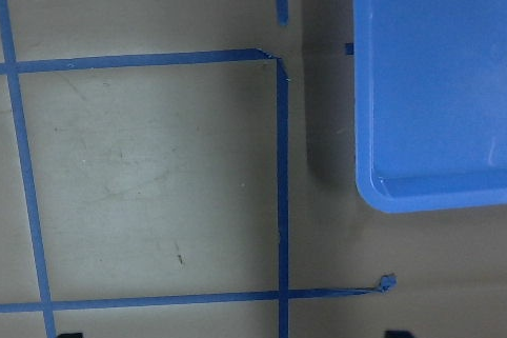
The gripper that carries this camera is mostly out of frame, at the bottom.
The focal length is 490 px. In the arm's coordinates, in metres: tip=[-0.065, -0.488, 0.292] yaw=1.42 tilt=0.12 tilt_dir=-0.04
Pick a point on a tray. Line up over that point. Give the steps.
Tray: at (449, 65)
Spot straight below the gripper: (208, 150)
Offset right in the picture ≈ 0.218 m
Offset up in the picture ≈ 0.073 m
Picture right, in the arm's axes = (cos(yaw), sin(yaw)) = (cos(1.42), sin(1.42)) = (0.150, 0.989)
Picture up, in the arm's axes = (-sin(yaw), cos(yaw)) = (-0.989, 0.150)
Move = offset right · picture right + offset up · picture up = 0.218 · (0.150, 0.989) + 0.073 · (-0.989, 0.150) = (-0.039, 0.227) m
New position = tip + move = (-0.065, -0.488) + (-0.039, 0.227) = (-0.104, -0.261) m
Length of the move = √((-0.039)² + 0.227²) = 0.230 m
Lined up before the move (within 0.02 m)? 0.230 ≥ 0.02, so no
